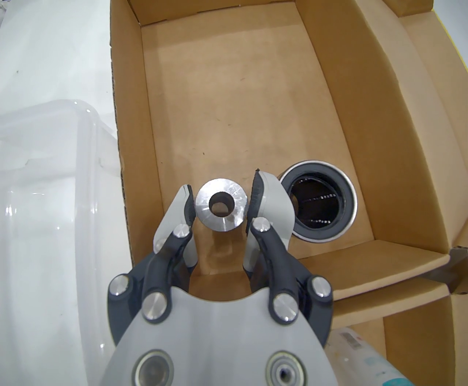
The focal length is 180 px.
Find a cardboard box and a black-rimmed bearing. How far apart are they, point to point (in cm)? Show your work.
Cardboard box: at (234, 103), depth ≈ 19.1 cm
Black-rimmed bearing: at (318, 234), depth ≈ 10.3 cm
Gap in the image plane ≈ 12.9 cm
Depth gap = 19.1 - 10.3 = 8.8 cm
Distance = √(gap in the image plane² + depth gap²) = √(12.9² + 8.8²) = 15.6 cm
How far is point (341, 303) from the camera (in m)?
0.107
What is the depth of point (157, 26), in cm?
20.8
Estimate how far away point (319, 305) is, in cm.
6.2
